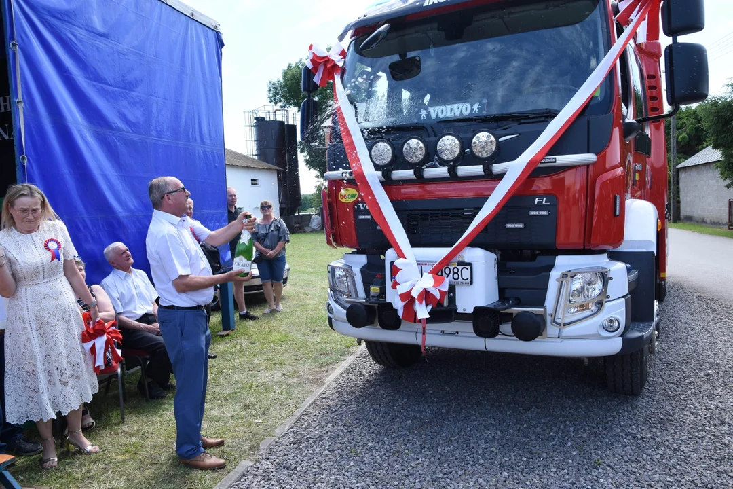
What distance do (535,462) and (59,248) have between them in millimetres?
3320

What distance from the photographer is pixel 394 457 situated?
3.25m

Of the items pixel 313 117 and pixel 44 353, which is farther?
pixel 313 117

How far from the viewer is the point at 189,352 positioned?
314 cm

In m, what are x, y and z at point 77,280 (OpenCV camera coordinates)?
(-1.99, 0.25, 3.58)

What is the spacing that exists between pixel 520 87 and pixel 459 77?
44 cm

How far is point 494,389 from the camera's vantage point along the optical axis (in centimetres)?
427

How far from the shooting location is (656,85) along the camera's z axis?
564cm

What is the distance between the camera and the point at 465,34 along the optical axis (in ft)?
12.1

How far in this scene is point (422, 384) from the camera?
446cm

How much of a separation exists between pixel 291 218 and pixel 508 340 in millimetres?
29266

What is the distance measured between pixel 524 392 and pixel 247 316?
440cm

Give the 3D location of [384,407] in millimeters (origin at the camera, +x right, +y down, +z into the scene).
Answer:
(139, 1260, 4023)

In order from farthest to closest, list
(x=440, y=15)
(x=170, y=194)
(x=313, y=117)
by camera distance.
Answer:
(x=313, y=117)
(x=440, y=15)
(x=170, y=194)

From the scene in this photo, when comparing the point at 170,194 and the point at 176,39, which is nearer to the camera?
the point at 170,194

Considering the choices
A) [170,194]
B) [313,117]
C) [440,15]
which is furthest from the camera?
[313,117]

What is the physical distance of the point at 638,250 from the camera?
340cm

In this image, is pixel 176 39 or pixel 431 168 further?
pixel 176 39

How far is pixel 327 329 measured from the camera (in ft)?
21.8

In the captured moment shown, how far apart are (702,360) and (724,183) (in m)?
25.2

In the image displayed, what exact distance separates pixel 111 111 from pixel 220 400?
2.68 meters

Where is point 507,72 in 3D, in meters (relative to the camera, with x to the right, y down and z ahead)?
(0.94, -1.15, 3.50)

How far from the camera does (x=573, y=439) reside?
3359mm
